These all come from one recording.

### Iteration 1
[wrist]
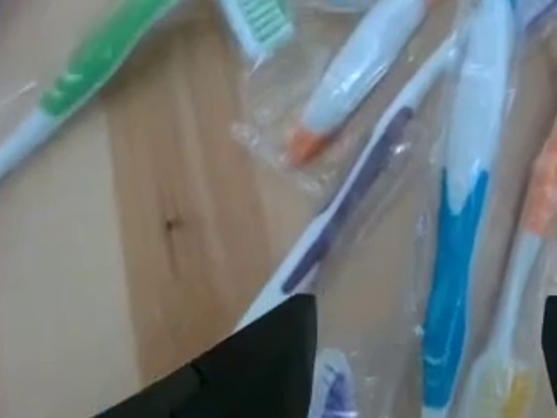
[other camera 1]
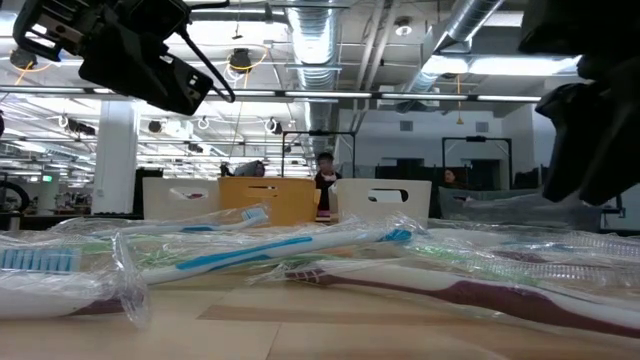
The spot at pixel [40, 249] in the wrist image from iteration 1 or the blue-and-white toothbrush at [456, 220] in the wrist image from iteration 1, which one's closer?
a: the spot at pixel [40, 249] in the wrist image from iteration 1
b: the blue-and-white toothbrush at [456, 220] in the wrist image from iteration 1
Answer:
b: the blue-and-white toothbrush at [456, 220] in the wrist image from iteration 1

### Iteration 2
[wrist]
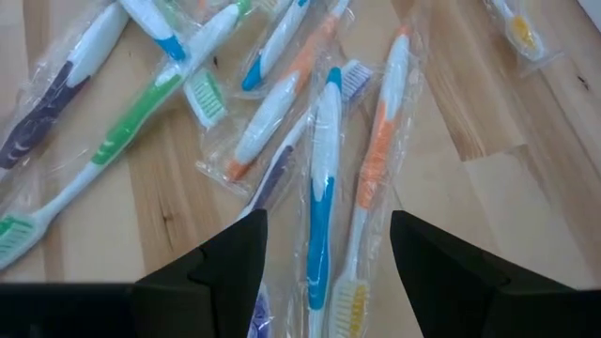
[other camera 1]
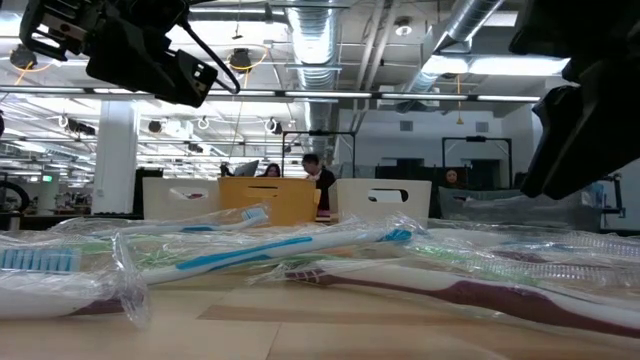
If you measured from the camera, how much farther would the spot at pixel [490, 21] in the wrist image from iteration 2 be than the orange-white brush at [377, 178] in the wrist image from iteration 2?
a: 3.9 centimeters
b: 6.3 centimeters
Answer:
a: 3.9 centimeters
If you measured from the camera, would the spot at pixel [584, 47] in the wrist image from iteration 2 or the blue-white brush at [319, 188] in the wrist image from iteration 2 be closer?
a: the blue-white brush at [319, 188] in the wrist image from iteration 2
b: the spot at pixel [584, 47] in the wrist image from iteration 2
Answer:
a: the blue-white brush at [319, 188] in the wrist image from iteration 2

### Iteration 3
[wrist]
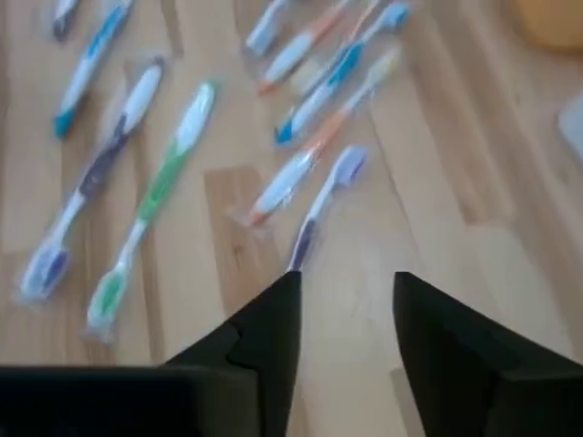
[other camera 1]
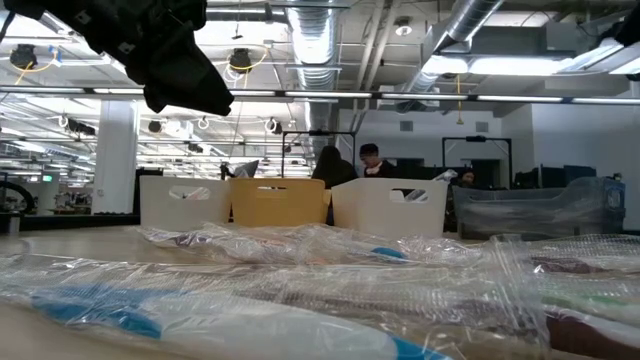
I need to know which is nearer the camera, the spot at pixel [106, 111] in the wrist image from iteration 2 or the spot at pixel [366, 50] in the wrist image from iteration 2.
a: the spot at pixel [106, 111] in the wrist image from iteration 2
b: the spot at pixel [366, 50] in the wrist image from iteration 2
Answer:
a: the spot at pixel [106, 111] in the wrist image from iteration 2
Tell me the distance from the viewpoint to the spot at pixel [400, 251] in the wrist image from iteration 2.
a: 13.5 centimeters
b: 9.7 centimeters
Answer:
b: 9.7 centimeters
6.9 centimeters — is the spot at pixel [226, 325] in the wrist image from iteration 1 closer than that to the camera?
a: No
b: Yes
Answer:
a: No
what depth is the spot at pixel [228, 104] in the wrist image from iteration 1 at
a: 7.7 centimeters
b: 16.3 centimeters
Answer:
b: 16.3 centimeters
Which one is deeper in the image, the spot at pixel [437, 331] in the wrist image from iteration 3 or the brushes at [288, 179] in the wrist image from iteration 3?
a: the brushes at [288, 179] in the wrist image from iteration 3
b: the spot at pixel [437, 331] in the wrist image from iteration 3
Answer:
a: the brushes at [288, 179] in the wrist image from iteration 3
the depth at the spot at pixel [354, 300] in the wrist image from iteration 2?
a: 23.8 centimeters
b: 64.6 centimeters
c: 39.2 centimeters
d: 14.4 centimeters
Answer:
d: 14.4 centimeters
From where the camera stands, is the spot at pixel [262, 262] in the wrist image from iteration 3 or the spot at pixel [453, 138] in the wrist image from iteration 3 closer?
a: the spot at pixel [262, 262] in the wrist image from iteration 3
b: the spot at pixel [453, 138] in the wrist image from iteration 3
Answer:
a: the spot at pixel [262, 262] in the wrist image from iteration 3
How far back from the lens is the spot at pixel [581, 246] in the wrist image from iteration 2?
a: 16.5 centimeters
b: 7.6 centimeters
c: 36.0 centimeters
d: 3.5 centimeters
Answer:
a: 16.5 centimeters
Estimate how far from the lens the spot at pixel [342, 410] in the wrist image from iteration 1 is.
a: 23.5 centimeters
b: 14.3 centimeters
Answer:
b: 14.3 centimeters
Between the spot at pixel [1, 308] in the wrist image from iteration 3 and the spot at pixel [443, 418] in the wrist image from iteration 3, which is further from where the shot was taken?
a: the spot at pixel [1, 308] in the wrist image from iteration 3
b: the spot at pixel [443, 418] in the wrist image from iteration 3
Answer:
a: the spot at pixel [1, 308] in the wrist image from iteration 3
